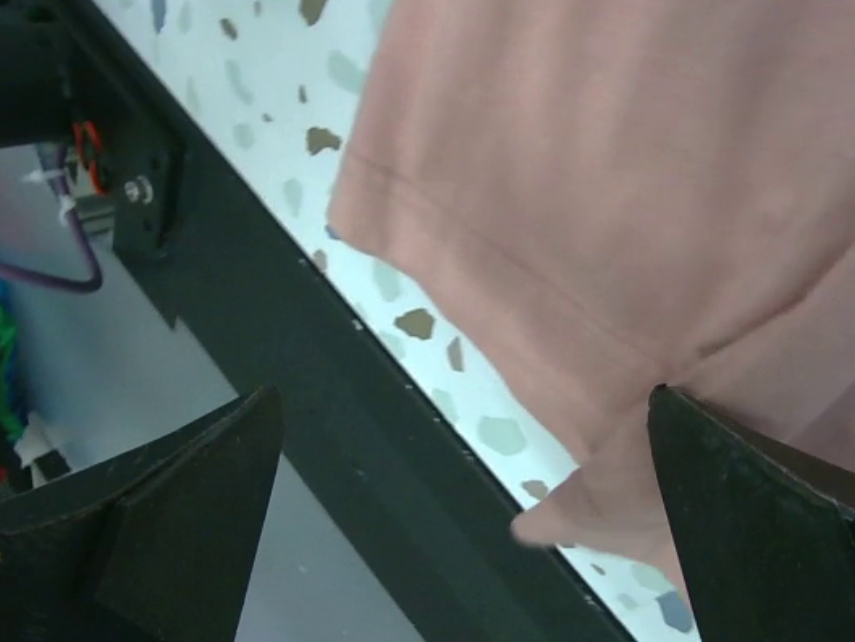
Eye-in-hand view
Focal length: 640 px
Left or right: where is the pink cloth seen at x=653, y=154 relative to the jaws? right
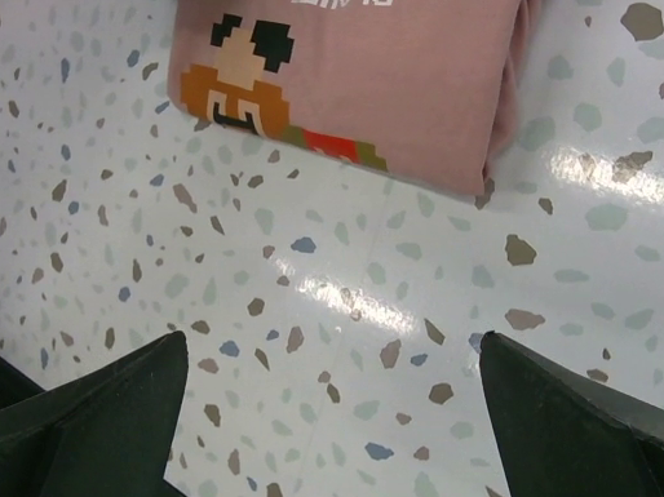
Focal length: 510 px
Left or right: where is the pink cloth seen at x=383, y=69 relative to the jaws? right
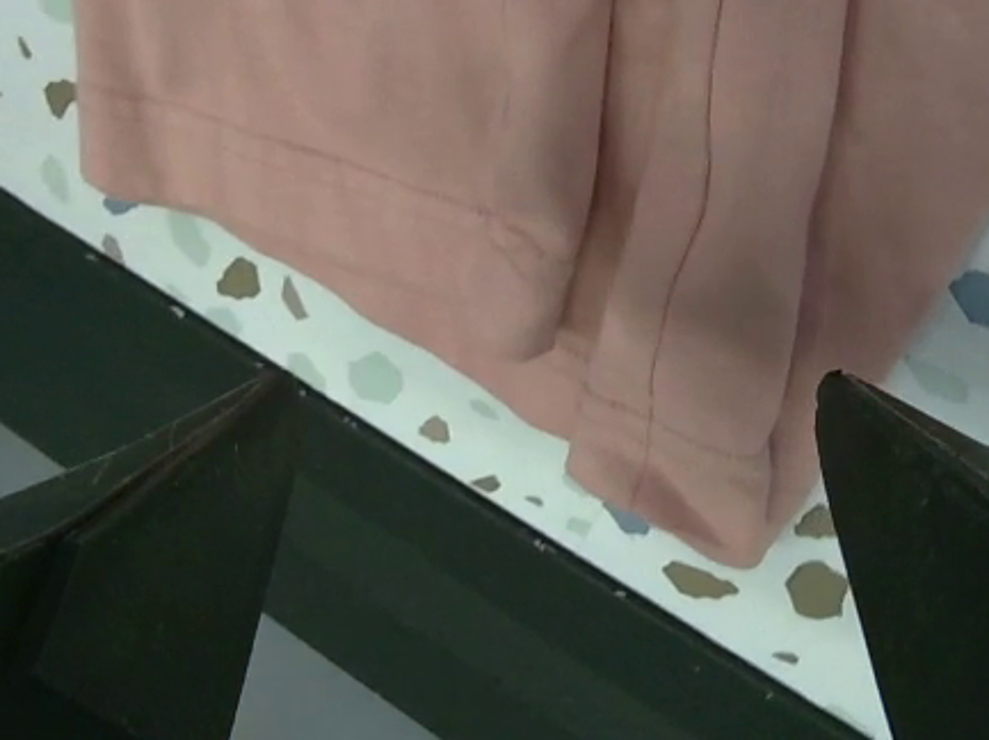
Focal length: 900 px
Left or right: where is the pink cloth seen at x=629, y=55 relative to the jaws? right
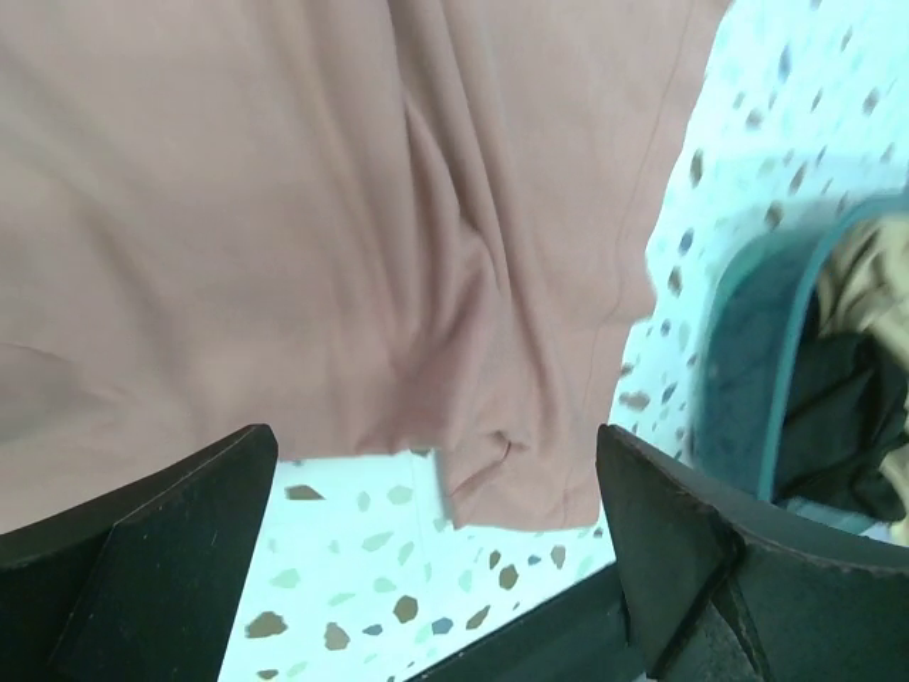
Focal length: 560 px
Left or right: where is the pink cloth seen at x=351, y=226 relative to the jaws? left
